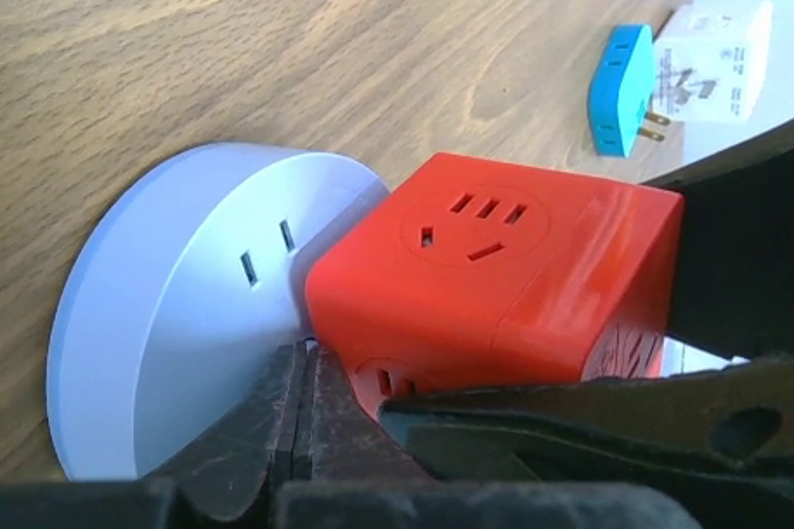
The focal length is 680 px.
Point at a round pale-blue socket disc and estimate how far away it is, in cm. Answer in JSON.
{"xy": [181, 290], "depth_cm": 12.3}
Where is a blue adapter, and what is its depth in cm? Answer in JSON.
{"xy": [623, 115], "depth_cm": 36.7}
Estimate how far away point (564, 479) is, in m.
0.104
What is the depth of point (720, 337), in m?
0.161
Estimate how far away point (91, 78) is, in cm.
13.3
